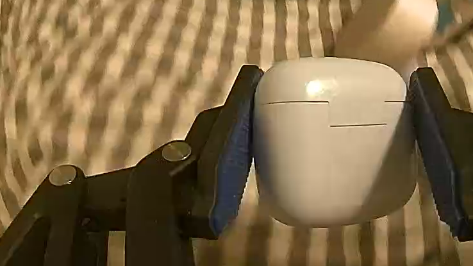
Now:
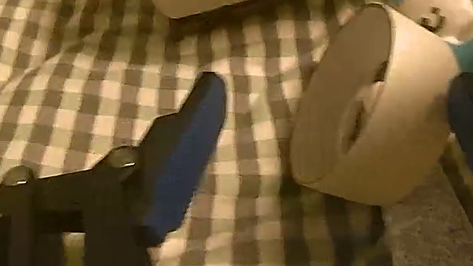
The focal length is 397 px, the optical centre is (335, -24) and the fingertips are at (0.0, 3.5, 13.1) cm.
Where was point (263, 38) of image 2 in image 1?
out of view
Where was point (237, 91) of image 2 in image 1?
[300, 20]
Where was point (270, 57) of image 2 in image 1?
[323, 2]
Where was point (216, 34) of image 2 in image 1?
out of view
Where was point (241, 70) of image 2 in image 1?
[304, 7]
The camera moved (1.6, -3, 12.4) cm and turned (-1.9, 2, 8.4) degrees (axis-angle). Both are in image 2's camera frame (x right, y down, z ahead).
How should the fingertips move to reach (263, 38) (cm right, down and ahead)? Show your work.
In image 1: out of view, so can't triangulate
Depth ~ 21.0 cm
Right of the camera ~ -3.9 cm
Down from the camera ~ 3.4 cm
Offset = (right, down, depth) - fingertips = (-3.9, 3.4, 21.0) - (0.0, 3.5, 13.1) = (-3.9, -0.1, 7.9) cm
Would closing now pinch that exact spot? no
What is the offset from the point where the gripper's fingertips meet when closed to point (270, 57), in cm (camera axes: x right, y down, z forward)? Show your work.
In image 1: (323, 2)
Lens distortion: small
Without the rotation = (323, 2) rotated by (1.9, -2, -8.4) degrees = (312, -9)
Disparity in y = -9 - 57 = -66 px
Pixels from centre = -9 - (-24) = 15 px
Depth = (focal length * move down - pixels from centre * move ahead) / disparity = (397 * (-3) - 15 * 12.4) / (-66) = (-1191 - 186) / (-66) = -1377 / (-66) = 20.9 cm
Right of the camera ~ -3.5 cm
Down from the camera ~ 4.4 cm
Offset = (right, down, depth) - fingertips = (-3.5, 4.4, 20.9) - (0.0, 3.5, 13.1) = (-3.5, 0.9, 7.8) cm
Would closing now pinch that exact spot? no
